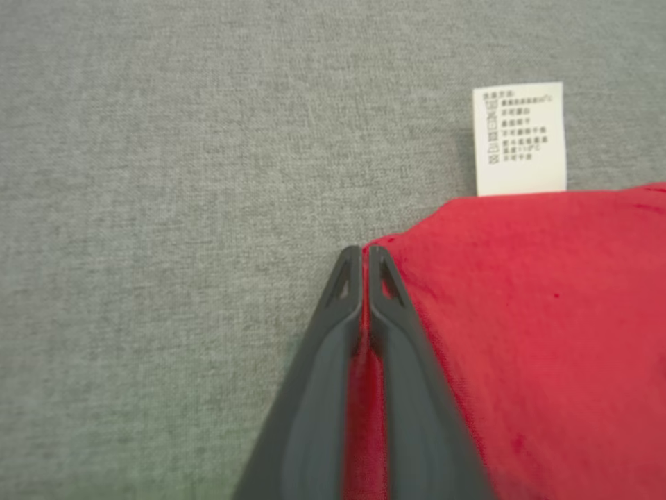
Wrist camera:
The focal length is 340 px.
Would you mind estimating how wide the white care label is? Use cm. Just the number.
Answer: 2.7
